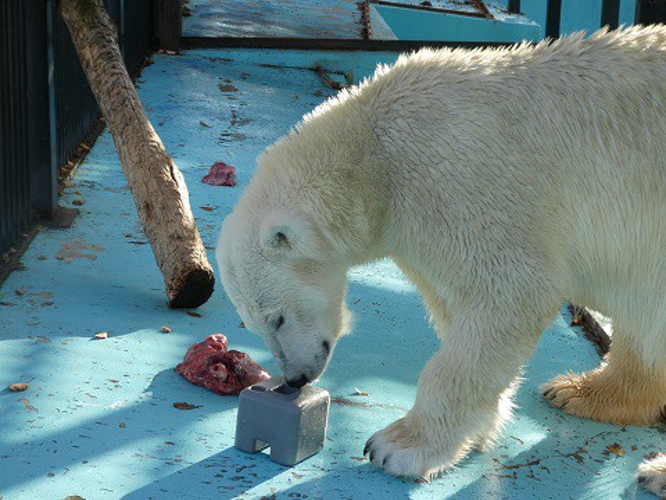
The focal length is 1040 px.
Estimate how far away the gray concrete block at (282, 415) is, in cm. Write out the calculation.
Endpoints: (236, 420), (327, 420)
Physical span ≈ 30.5 cm
Apparent span = 327 - 236 = 91 px
Distance = focal length × physical span / apparent span = 1040 × 30.5 / 91 = 348.6 cm
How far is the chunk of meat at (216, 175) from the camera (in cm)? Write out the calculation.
Endpoints: (201, 180), (236, 180)
Physical span ≈ 21.4 cm
Apparent span = 236 - 201 = 35 px
Distance = focal length × physical span / apparent span = 1040 × 21.4 / 35 = 635.9 cm
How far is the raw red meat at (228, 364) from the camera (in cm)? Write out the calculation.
Endpoints: (174, 368), (270, 376)
Physical span ≈ 36.2 cm
Apparent span = √((270 - 174)² + (376 - 368)²) = 96 px
Distance = focal length × physical span / apparent span = 1040 × 36.2 / 96 = 392.2 cm
